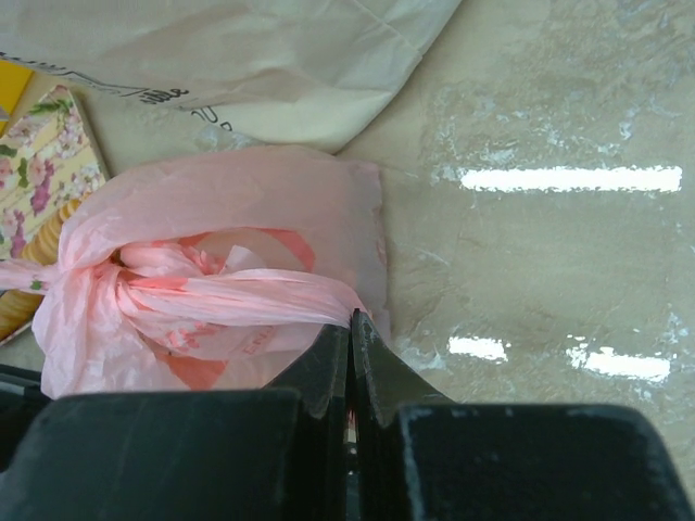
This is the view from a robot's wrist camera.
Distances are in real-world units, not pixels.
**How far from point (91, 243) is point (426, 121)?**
roughly 24.4 centimetres

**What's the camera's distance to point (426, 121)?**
roughly 33.1 centimetres

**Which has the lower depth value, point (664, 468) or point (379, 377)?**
point (664, 468)

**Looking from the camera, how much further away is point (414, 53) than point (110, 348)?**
roughly 9.5 centimetres

